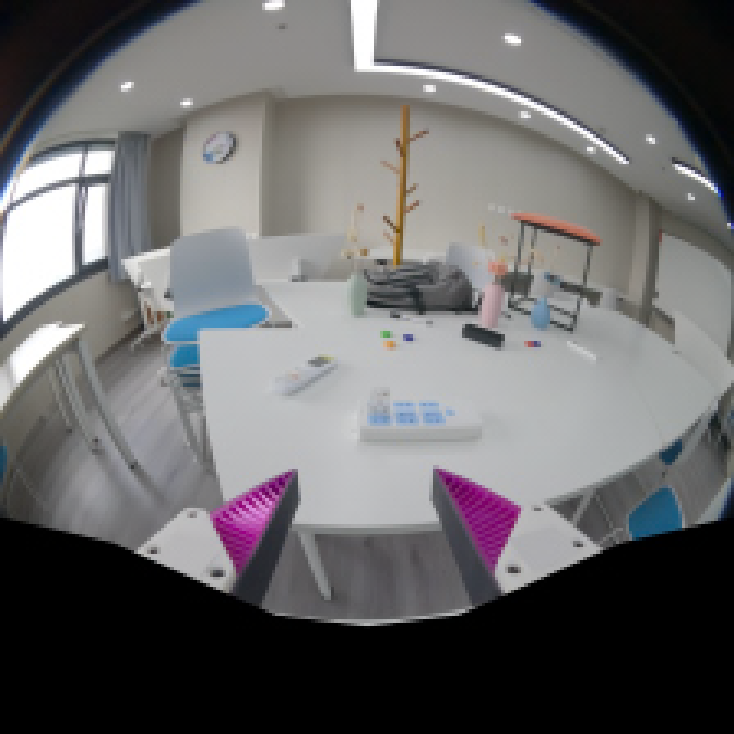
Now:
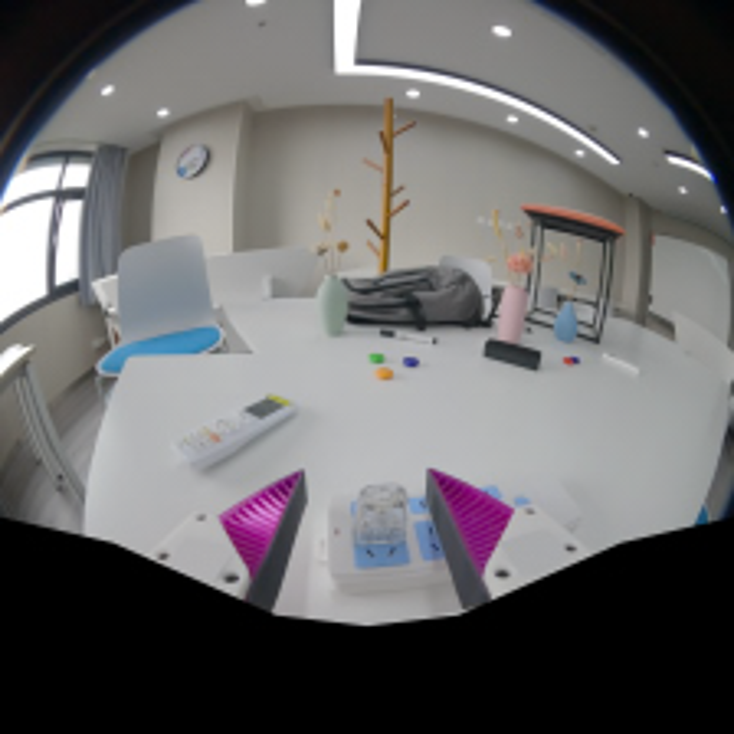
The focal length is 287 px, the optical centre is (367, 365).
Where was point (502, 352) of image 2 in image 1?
[477, 334]
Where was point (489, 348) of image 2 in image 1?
[466, 331]
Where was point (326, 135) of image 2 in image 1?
[347, 125]
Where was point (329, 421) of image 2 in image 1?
[355, 370]
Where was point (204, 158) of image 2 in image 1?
[230, 145]
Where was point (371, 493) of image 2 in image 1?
[376, 390]
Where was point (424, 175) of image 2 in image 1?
[440, 164]
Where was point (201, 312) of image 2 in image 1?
[244, 291]
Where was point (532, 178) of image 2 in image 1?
[544, 170]
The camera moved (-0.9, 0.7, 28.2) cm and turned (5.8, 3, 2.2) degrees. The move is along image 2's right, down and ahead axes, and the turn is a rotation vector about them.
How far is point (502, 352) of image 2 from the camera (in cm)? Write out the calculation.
Match in image 1: (477, 334)
Lens distortion: too large to triangulate
Estimated depth: about 57.0 cm
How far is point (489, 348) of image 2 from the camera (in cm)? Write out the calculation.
Match in image 1: (466, 331)
Lens distortion: too large to triangulate
Estimated depth: about 58.7 cm
